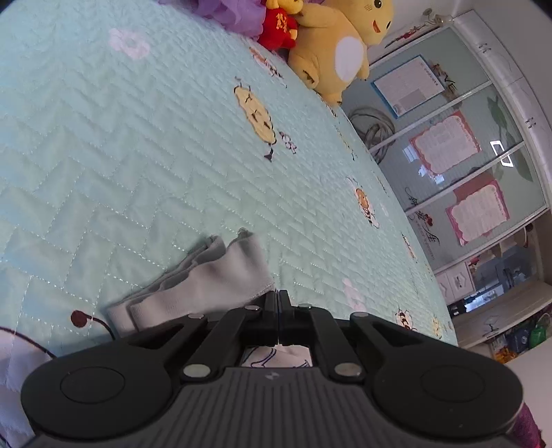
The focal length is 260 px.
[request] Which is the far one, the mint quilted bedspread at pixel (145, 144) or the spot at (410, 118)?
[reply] the spot at (410, 118)
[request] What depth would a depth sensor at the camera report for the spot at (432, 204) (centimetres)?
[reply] about 202.2cm
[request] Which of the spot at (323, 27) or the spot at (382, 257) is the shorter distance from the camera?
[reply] the spot at (382, 257)
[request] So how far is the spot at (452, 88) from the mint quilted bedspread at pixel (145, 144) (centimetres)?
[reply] about 259.9cm
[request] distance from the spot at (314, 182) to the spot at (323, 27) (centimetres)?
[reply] about 78.9cm
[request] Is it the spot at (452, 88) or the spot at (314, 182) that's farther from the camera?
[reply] the spot at (452, 88)
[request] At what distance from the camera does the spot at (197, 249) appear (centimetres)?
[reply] about 13.6cm
